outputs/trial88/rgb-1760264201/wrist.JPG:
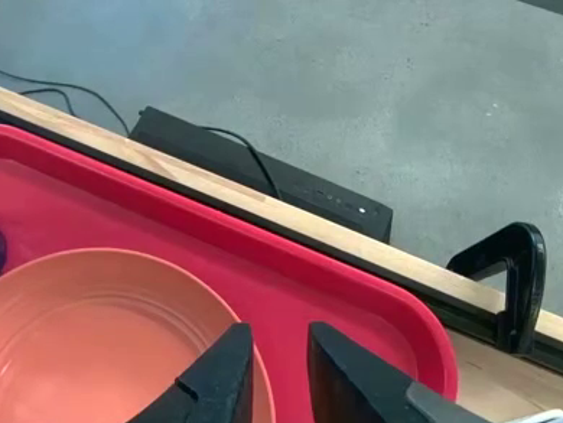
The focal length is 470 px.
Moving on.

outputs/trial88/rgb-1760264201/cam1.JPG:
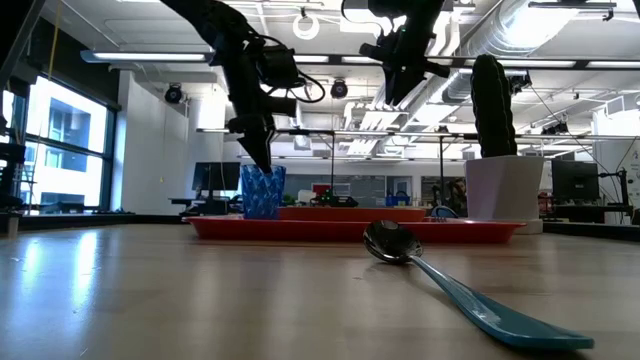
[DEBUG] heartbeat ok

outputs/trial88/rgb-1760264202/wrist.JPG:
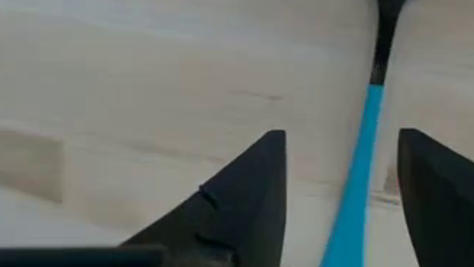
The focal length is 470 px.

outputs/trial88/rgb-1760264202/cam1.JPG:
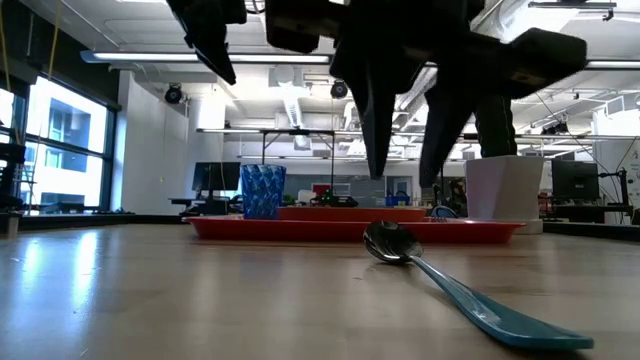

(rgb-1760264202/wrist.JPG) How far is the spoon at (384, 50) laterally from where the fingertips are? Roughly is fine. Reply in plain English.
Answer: I'd say 17 millimetres right.
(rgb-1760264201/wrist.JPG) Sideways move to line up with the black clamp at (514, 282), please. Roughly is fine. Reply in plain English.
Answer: Maybe 188 millimetres right.
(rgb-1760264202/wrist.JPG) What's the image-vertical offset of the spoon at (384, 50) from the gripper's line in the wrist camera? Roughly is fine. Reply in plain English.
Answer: A correction of 6 millimetres up.
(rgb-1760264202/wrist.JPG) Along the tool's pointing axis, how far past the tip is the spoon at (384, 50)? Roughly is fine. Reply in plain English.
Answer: 54 millimetres from the fingertips.
